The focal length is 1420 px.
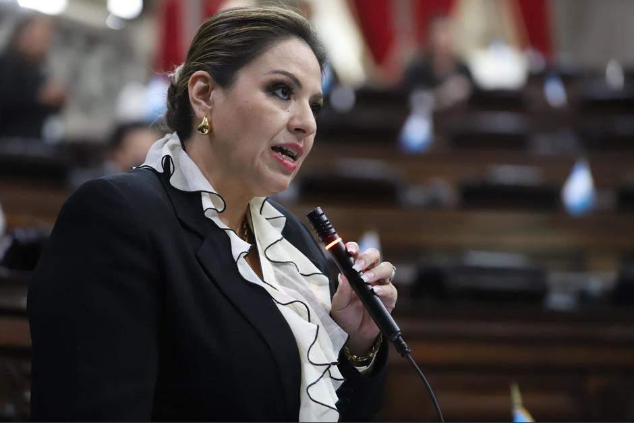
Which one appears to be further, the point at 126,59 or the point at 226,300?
the point at 126,59

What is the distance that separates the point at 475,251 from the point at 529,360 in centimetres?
274

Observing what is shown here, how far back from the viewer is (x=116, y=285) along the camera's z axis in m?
1.85

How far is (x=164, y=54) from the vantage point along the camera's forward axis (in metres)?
14.6

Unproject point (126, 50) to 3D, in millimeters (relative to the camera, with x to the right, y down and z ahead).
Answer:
(-1858, -1571, 13891)

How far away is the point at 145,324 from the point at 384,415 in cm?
157

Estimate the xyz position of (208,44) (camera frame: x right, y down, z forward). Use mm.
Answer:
(-174, -269, 2289)

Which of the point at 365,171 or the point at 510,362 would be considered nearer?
the point at 510,362

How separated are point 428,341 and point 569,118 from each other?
20.5 ft

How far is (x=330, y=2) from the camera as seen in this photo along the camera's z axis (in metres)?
16.6

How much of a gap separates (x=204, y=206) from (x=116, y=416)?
0.51m

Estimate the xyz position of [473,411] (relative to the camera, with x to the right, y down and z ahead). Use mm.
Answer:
(366, 468, 3338)

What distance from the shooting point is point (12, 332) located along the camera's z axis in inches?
110

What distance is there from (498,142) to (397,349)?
19.4ft

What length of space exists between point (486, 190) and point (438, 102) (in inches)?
162

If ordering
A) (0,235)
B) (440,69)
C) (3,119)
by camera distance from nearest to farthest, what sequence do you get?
(0,235)
(3,119)
(440,69)

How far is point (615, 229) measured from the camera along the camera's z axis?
247 inches

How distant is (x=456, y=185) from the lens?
7.31 m

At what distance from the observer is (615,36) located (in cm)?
1502

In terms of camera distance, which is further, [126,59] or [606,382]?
[126,59]

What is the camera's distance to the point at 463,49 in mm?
16547

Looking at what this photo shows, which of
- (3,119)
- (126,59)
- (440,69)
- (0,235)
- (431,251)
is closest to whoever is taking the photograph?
(0,235)

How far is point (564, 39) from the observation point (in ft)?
52.4
